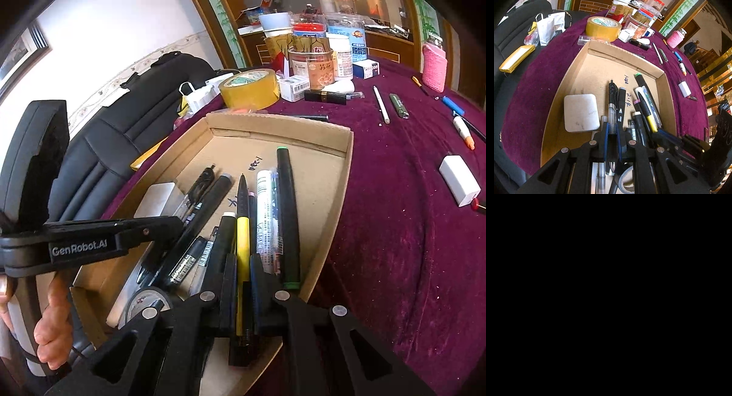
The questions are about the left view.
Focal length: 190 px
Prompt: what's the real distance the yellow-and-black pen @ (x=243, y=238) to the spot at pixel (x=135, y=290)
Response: 11.9 cm

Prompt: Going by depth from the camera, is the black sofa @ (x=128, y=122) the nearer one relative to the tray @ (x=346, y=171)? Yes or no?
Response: no

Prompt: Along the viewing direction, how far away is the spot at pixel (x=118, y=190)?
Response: 85.7 cm

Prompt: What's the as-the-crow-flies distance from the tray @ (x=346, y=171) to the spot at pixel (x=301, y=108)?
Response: 18.4 cm

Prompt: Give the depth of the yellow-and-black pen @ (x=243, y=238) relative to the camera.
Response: 13.0 cm

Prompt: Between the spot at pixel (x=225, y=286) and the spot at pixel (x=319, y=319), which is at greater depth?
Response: the spot at pixel (x=225, y=286)

